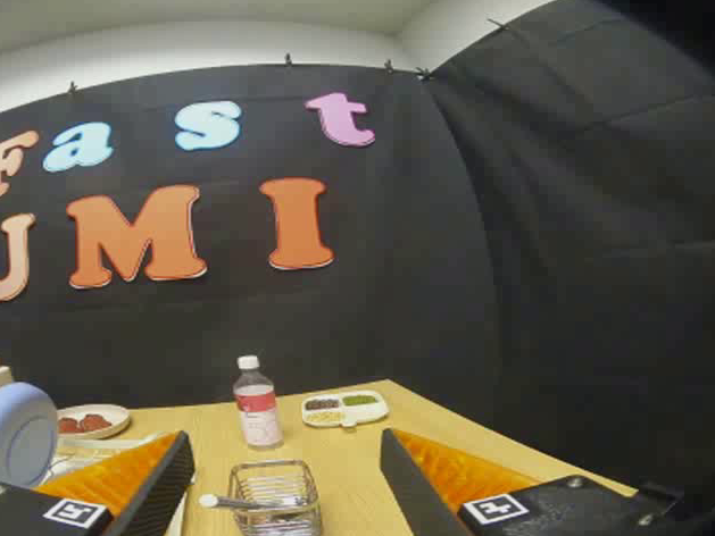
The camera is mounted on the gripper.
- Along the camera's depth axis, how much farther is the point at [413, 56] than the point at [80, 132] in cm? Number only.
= 52.1
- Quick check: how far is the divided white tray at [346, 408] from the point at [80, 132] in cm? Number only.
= 103.4
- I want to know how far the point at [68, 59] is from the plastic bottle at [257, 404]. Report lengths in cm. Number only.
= 151.6
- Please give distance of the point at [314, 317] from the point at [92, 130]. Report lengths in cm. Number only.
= 83.4
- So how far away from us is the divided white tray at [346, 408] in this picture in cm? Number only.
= 64.0
